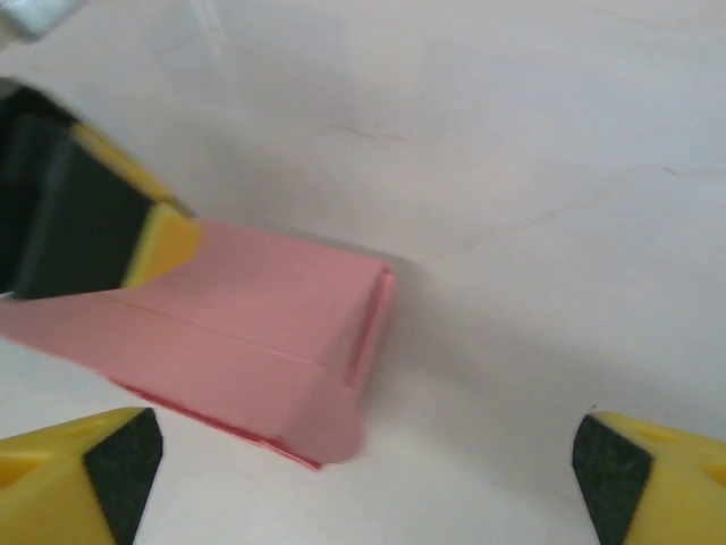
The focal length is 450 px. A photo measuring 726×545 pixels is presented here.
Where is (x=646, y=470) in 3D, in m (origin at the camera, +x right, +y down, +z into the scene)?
(0.046, 0.032, 0.072)

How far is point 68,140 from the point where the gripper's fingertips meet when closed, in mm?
130

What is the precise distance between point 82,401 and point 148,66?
13.08 inches

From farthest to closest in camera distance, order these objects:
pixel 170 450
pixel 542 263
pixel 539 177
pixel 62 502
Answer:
1. pixel 539 177
2. pixel 542 263
3. pixel 170 450
4. pixel 62 502

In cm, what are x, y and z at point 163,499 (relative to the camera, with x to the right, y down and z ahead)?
(-11.3, 13.0, 25.3)

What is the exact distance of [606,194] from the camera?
319 mm

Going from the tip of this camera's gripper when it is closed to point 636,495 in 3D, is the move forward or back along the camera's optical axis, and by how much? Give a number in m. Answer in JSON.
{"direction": "back", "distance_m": 0.020}

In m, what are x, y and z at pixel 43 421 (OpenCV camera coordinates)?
(-0.203, 0.095, 0.282)

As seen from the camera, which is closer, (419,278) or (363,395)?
(363,395)

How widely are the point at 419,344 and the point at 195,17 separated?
432 millimetres

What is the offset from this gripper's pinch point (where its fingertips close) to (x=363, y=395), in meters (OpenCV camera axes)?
(0.000, 0.041, 0.175)

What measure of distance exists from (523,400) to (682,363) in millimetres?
96

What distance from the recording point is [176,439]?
26.8 cm

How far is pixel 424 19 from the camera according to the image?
1.423 feet

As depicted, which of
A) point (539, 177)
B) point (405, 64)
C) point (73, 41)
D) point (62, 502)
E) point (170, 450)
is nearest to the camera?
point (62, 502)

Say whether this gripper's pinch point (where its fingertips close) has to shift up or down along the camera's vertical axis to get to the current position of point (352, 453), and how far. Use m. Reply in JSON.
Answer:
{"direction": "down", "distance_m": 0.070}

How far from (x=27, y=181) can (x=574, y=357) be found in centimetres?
27.9

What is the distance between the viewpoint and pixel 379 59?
1.354 ft

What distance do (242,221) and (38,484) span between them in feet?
0.951

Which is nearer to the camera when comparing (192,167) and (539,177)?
(539,177)

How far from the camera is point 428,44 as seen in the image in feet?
1.362

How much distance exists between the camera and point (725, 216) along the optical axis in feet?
0.987

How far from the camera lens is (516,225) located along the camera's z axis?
31.4 centimetres

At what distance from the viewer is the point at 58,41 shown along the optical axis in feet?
1.580

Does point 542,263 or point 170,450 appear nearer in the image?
point 170,450

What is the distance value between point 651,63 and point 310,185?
308 millimetres

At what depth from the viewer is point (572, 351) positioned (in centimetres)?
26.9
